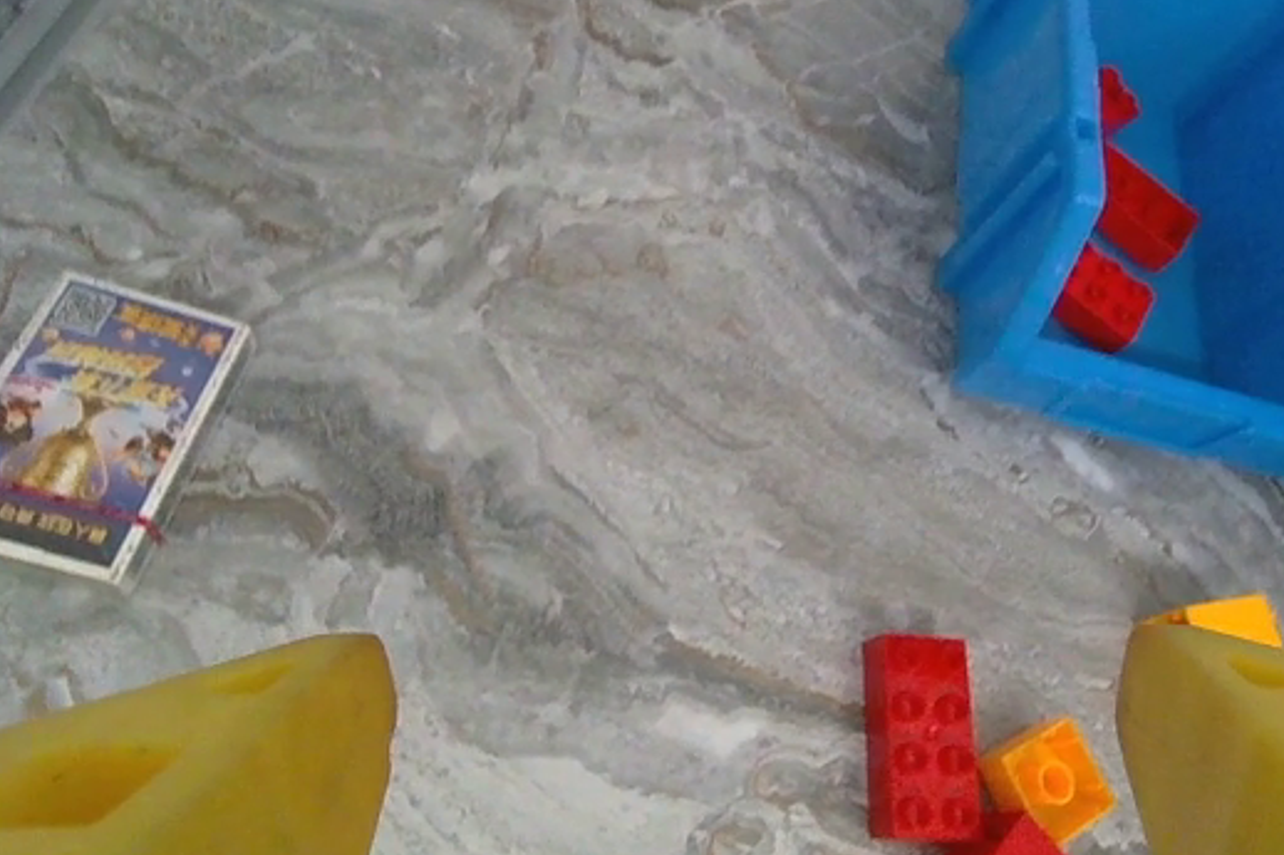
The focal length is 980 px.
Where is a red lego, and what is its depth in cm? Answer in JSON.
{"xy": [918, 734], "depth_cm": 32.1}
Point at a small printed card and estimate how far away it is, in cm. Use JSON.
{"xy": [85, 427], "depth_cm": 29.1}
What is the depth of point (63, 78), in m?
0.361
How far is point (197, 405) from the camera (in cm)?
30.4
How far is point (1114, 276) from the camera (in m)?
0.432
